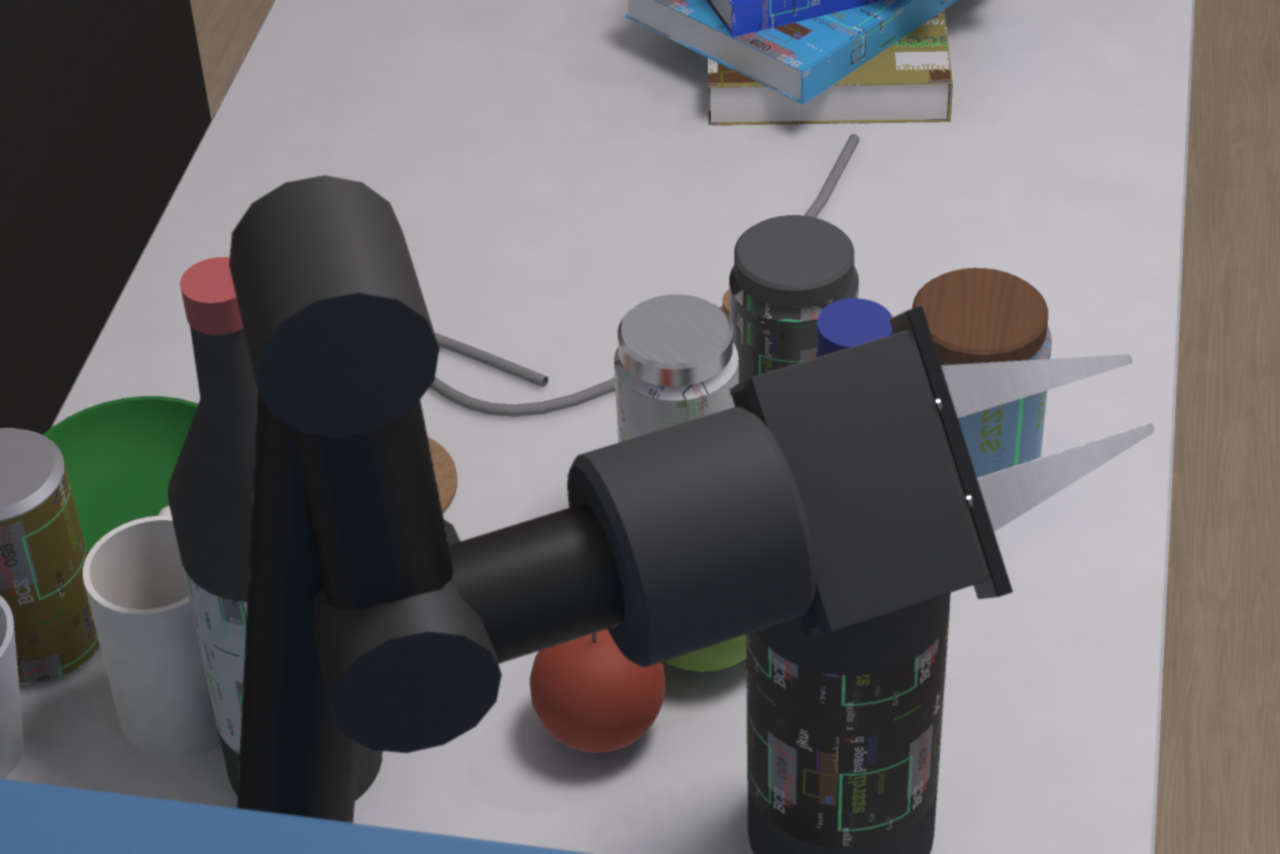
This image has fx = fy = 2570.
Compare the depth of the spot at (1273, 141) and the spot at (1104, 805); which is closer to the camera?
[1] the spot at (1273, 141) [2] the spot at (1104, 805)
-> [2]
What's the distance from my viewpoint to the mug at (150, 639)?
[1] 2.21 meters [2] 1.21 meters
-> [2]
Give me the range from the camera to the spot at (908, 50).
[1] 1.11 meters [2] 2.42 meters [3] 1.64 meters
-> [3]
whats closer to the camera the spot at (963, 96) or the spot at (891, 723)
[1] the spot at (891, 723) [2] the spot at (963, 96)
-> [1]
